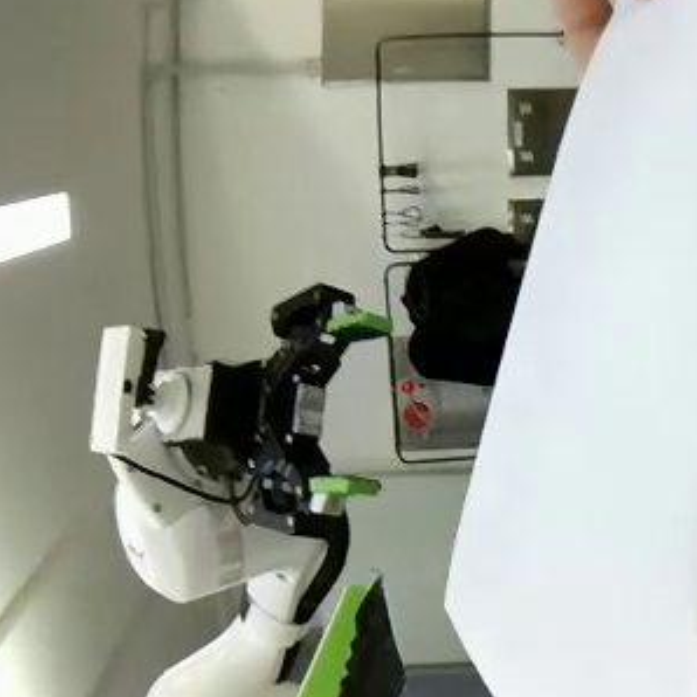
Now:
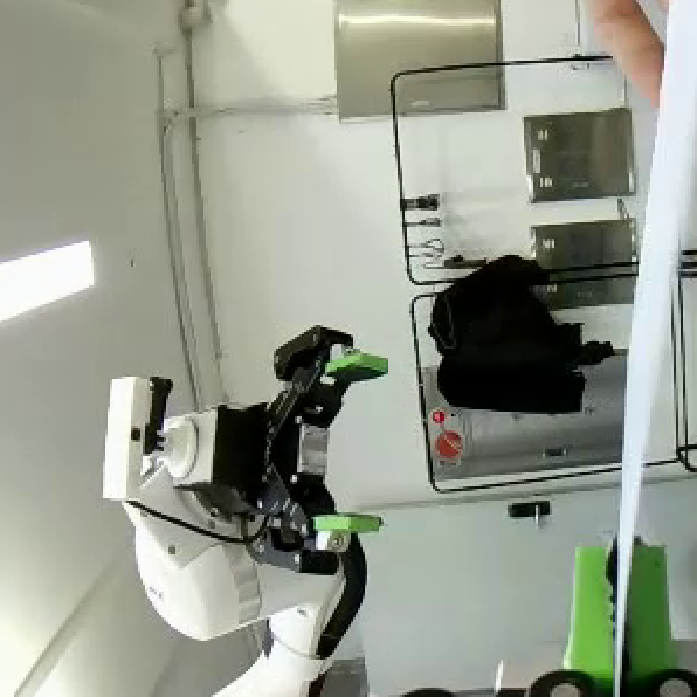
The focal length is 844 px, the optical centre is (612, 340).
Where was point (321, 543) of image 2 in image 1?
[316, 506]
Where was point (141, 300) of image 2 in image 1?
[115, 256]
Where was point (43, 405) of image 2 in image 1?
[13, 359]
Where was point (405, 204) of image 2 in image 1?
[385, 171]
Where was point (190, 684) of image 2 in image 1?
[148, 650]
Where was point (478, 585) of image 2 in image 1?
[439, 557]
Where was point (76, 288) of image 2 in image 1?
[52, 241]
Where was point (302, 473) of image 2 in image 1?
[298, 433]
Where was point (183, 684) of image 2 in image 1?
[141, 650]
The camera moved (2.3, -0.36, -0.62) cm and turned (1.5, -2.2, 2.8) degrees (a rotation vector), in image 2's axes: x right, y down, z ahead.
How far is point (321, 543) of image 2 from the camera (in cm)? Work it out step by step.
In image 1: (316, 506)
Lens distortion: too large to triangulate
Depth ≈ 46.9 cm
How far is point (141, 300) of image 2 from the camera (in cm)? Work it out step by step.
In image 1: (115, 256)
Lens distortion: too large to triangulate
Depth ≈ 301.2 cm
